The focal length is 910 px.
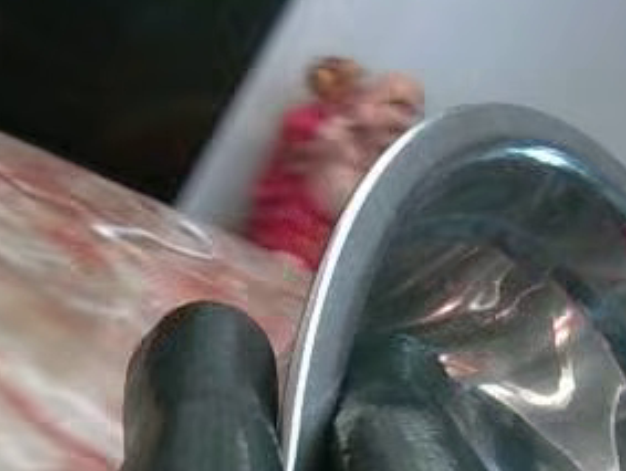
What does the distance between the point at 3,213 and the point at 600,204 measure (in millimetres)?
558

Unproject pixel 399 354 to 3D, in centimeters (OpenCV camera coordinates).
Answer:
(0.8, 1.2, 9.1)

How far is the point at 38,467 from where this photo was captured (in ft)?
1.236

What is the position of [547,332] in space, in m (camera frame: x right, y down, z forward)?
(0.044, 0.019, 0.175)

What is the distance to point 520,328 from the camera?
0.172m

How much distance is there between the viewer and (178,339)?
0.090m

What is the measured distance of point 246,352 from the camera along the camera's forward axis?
0.287 ft

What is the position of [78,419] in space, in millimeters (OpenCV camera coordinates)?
(-119, 92, 436)

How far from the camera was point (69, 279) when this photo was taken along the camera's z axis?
1.977ft

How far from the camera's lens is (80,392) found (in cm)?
46.5

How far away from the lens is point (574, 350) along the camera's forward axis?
17.8cm

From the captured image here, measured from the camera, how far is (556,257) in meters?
0.167

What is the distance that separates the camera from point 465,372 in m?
0.169
